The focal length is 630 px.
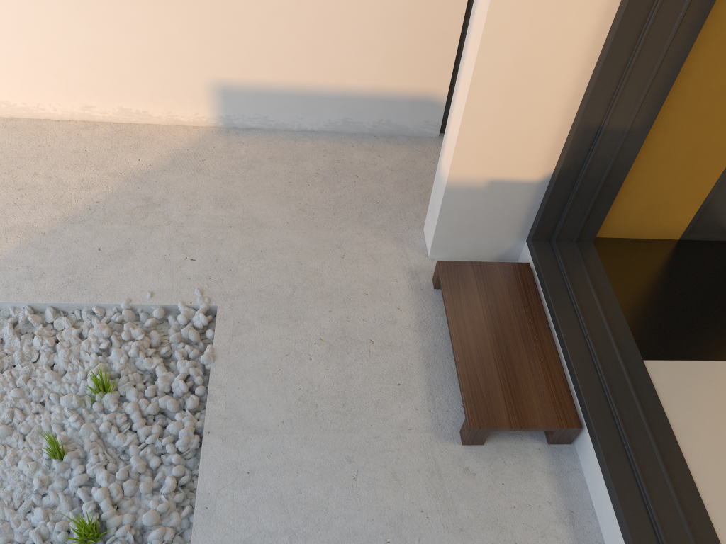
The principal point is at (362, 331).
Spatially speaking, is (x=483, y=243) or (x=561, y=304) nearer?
(x=561, y=304)

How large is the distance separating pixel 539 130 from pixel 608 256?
0.60 meters

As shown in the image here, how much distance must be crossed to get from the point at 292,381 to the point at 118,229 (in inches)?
37.9

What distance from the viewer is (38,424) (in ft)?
6.09

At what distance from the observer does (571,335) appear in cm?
206

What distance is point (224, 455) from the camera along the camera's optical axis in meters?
1.82

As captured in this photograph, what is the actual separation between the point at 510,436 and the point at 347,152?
1522mm

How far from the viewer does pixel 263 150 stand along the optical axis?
277cm

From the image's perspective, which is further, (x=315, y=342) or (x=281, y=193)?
(x=281, y=193)

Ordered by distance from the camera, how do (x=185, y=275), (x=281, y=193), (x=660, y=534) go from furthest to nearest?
(x=281, y=193), (x=185, y=275), (x=660, y=534)

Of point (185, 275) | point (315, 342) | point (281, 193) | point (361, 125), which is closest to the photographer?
point (315, 342)

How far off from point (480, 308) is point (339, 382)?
550 mm

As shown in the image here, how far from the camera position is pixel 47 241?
230 cm

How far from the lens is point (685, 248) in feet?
7.90

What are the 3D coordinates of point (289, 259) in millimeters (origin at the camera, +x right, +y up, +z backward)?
(-276, 270, -2358)

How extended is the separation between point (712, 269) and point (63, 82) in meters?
2.72

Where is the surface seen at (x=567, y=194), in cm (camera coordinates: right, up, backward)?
(71, 48, -218)

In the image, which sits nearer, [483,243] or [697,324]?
[697,324]

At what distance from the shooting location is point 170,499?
1741mm

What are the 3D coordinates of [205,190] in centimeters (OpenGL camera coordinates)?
(-64, 58, -257)

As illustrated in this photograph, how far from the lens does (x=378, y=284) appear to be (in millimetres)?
2319

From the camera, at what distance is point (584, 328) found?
207 centimetres

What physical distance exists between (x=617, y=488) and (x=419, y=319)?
2.81 feet
